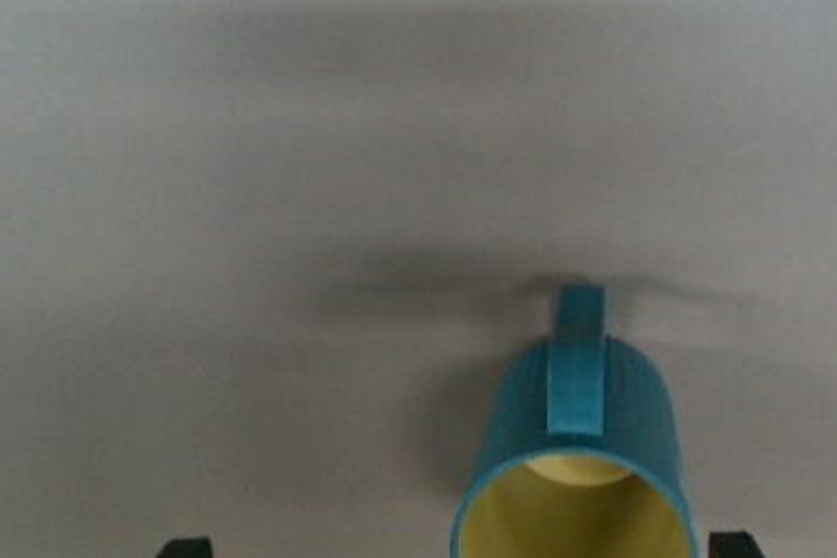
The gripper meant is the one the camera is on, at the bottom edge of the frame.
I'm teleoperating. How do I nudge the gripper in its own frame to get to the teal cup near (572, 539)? 3.3 centimetres right; 8.3 centimetres down; 17.1 centimetres forward
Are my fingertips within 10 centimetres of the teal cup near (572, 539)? nope
